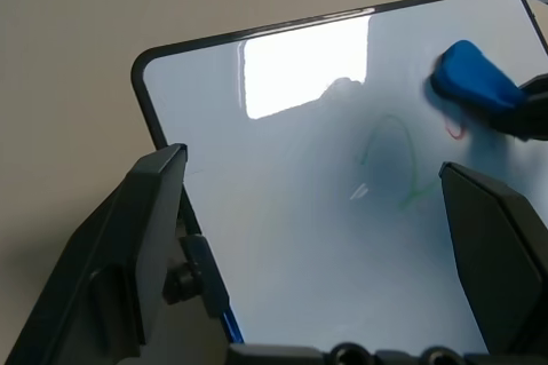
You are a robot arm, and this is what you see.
How far does the blue eraser at (466, 77) extend at its longest? Reply in plain English.

3.2 centimetres, roughly.

In this picture, how far from the camera is the blue eraser at (466, 77)? Reply in plain English.

It's roughly 18.1 centimetres from the lens.

